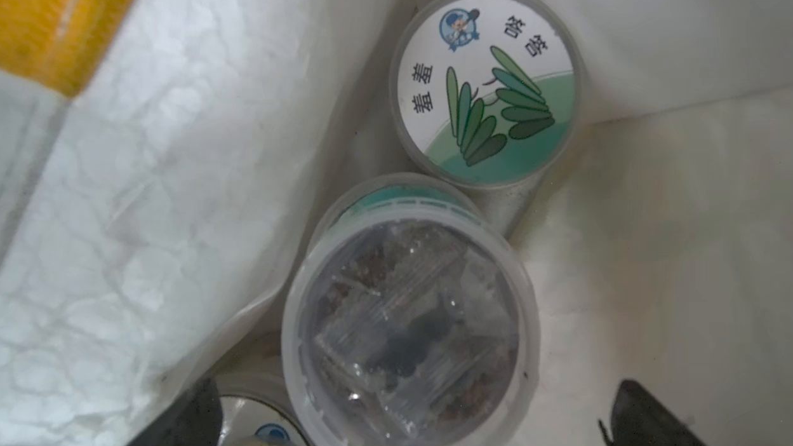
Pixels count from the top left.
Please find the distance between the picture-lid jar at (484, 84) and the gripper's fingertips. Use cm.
Distance is 12.1 centimeters.
